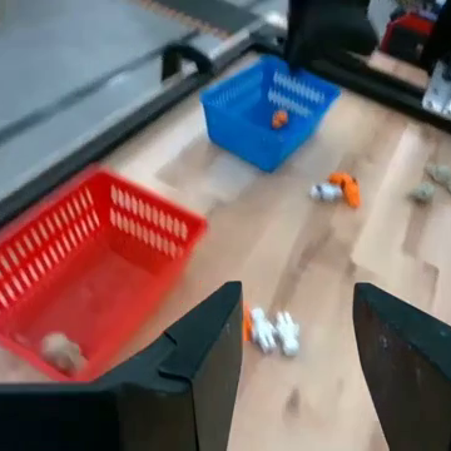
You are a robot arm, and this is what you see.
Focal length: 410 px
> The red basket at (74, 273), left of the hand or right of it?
left
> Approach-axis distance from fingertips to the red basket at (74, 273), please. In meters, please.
0.203
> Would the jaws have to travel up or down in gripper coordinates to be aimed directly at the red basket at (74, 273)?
down
